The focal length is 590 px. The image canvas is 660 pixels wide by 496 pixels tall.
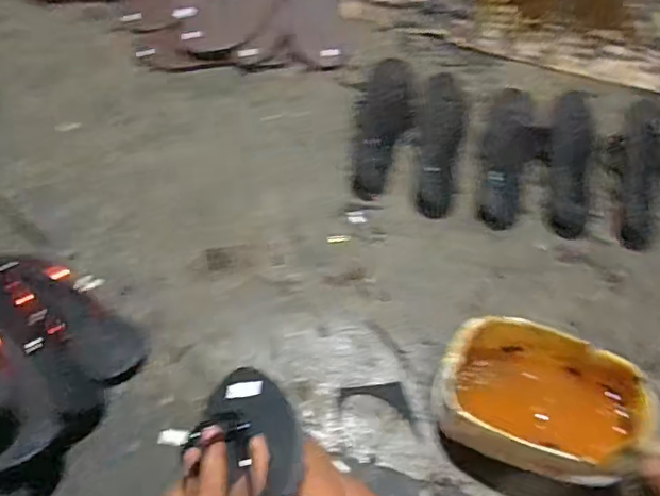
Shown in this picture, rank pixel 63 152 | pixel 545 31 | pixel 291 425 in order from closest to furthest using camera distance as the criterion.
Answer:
pixel 291 425
pixel 63 152
pixel 545 31

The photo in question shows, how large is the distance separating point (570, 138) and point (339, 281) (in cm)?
39.0

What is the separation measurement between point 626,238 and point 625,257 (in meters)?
0.026

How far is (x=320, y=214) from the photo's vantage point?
78.3 centimetres

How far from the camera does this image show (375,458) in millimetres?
620

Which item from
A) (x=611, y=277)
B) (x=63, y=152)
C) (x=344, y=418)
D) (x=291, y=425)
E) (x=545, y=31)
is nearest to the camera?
(x=291, y=425)

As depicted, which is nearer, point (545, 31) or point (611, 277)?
point (611, 277)

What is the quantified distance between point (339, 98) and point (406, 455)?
0.503 m

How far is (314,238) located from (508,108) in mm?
356

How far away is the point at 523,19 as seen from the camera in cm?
98.0

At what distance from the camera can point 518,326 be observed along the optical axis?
0.594 metres

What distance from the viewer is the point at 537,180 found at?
0.813m

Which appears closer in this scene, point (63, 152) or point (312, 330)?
point (312, 330)

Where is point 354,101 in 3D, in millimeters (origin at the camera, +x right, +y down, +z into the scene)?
(35, -211, 859)

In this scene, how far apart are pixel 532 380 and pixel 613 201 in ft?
1.001

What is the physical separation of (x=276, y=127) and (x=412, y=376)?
1.356 feet

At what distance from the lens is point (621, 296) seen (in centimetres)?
72.3

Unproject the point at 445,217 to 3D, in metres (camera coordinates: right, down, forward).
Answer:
(0.154, -0.040, 0.789)

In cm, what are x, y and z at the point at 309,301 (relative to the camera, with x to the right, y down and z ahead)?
(-2.4, 6.5, 71.4)

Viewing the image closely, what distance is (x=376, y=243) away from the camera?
76.5 cm

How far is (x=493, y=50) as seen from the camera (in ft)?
3.080

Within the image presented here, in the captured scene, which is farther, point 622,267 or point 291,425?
point 622,267

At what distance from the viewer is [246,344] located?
679 millimetres
